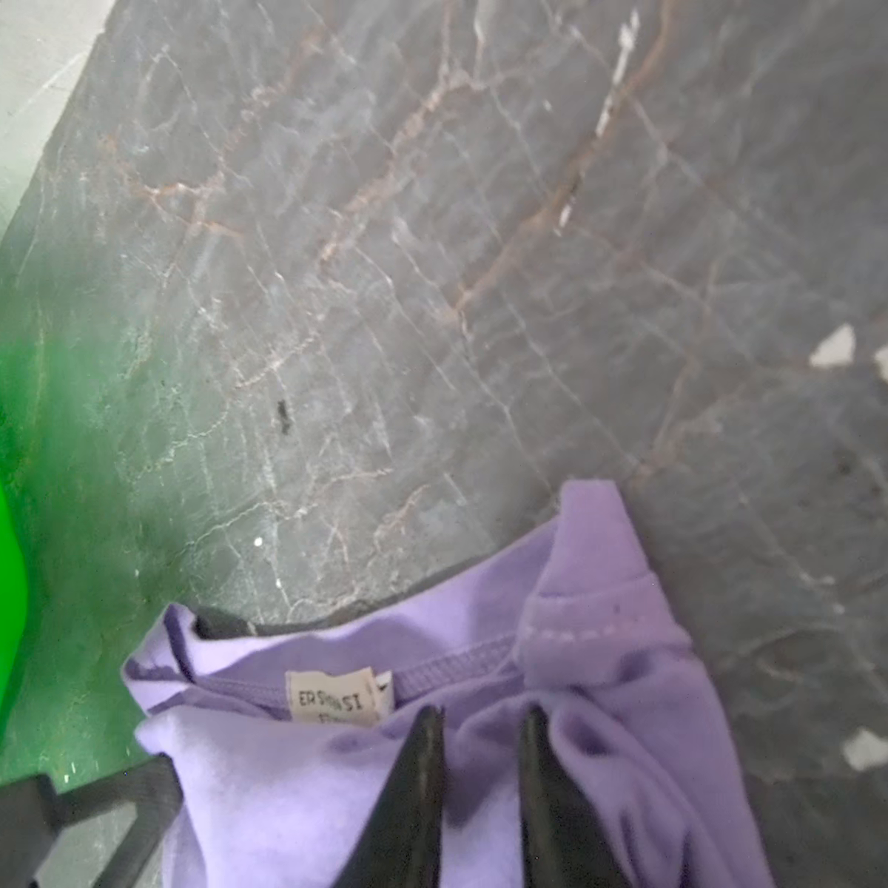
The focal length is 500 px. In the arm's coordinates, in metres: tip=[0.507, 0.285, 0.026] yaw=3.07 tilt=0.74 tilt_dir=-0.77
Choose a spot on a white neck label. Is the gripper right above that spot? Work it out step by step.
White neck label: pixel (334, 697)
Where the gripper would land: (477, 729)
Offset right in the image ≈ -0.048 m
Offset up in the image ≈ -0.010 m (measured in the arm's xy plane; from this camera angle, the point appears above the landing spot)
Image right, in the arm's axes = (cos(yaw), sin(yaw)) = (cos(3.07), sin(3.07)) = (-0.997, 0.072)
Image up, in the arm's axes = (-sin(yaw), cos(yaw)) = (-0.072, -0.997)
Move = offset right × image right + offset up × image up = -0.048 × (-0.997, 0.072) + (-0.010) × (-0.072, -0.997) = (0.049, 0.007) m
New position = tip + move = (0.507, 0.285) + (0.049, 0.007) = (0.556, 0.292) m
Length of the move = √(0.049² + 0.007²) = 0.049 m
Lined up (within 0.02 m)? 0.049 ≥ 0.02, so no
